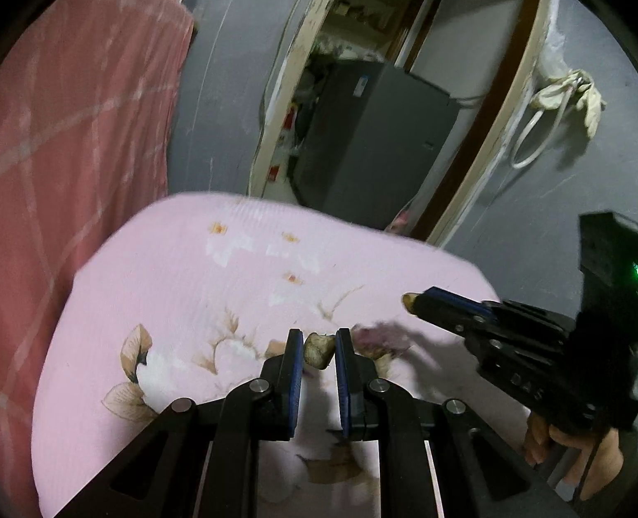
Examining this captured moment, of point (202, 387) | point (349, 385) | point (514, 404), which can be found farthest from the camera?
point (514, 404)

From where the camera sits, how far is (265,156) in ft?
1.81

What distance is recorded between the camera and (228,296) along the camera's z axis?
0.15 metres

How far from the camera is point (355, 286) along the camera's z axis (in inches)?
8.31

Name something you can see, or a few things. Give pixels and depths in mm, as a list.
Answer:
- cluttered doorway (327, 76): 1109 mm
- flowered pink cloth (182, 291): 141 mm

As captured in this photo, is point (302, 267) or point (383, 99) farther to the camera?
point (383, 99)

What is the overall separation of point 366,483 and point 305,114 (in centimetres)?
155.0

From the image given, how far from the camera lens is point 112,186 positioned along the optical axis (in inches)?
7.86

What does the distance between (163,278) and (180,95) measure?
0.47m

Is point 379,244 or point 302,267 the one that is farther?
point 379,244

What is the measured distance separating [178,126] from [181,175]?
12.1cm

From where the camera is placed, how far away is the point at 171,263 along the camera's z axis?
154mm

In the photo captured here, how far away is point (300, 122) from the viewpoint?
1335 millimetres

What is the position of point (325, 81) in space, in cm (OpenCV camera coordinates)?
(3.6, -95.8, 112.2)

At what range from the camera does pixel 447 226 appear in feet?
2.85

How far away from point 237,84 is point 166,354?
0.52 metres

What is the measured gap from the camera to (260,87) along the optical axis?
0.43 metres

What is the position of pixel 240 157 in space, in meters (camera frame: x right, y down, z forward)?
(-0.179, -0.237, 0.530)
